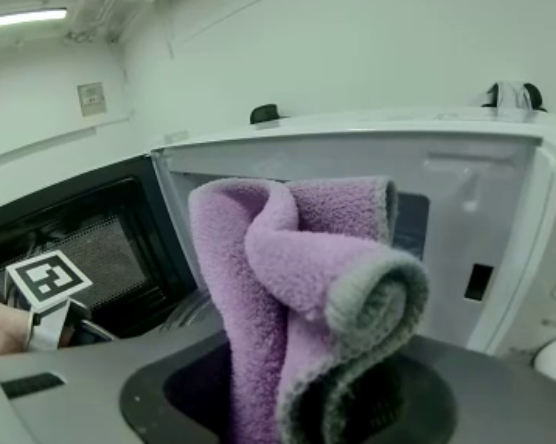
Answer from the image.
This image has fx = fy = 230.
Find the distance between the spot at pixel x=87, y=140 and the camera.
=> It's about 338 centimetres away.
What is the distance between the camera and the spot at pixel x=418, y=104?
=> Maybe 136 centimetres.
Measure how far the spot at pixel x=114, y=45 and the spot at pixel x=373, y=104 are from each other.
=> Best guess: 477 centimetres.
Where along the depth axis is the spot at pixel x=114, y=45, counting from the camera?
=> It's roughly 320 centimetres from the lens.
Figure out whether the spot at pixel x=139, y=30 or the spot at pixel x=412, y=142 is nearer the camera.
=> The spot at pixel x=412, y=142, it seems.
